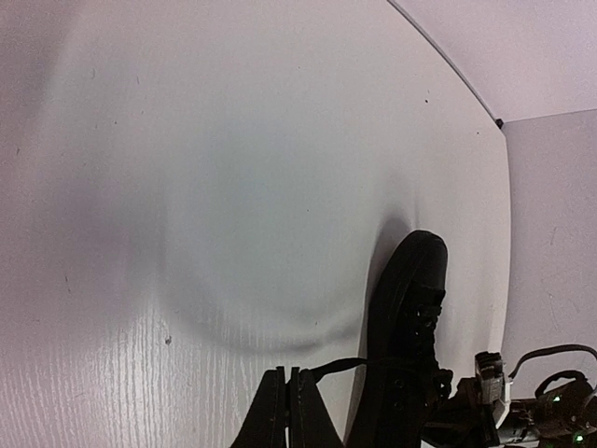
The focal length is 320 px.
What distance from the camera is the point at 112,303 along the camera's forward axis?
0.138 meters

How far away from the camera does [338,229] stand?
24.2cm

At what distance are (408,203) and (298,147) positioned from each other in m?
0.152

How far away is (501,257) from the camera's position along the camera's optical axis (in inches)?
22.47

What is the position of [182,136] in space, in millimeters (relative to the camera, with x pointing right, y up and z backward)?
(-60, 45, -166)

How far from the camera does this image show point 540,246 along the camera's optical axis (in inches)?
23.51

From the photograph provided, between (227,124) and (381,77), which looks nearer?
(227,124)

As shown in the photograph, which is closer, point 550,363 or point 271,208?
point 271,208

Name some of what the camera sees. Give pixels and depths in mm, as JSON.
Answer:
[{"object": "shoe", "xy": [410, 327], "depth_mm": 250}]

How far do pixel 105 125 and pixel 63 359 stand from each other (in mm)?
120

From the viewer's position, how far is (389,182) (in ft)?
0.951

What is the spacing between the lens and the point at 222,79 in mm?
183

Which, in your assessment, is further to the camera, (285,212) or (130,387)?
(285,212)

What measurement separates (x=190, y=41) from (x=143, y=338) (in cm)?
17.4

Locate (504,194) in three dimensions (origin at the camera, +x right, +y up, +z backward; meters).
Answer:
(0.478, 0.053, -0.600)

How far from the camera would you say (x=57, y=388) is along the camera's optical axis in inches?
4.46

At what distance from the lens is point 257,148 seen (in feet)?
0.650

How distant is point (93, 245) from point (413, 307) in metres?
0.243
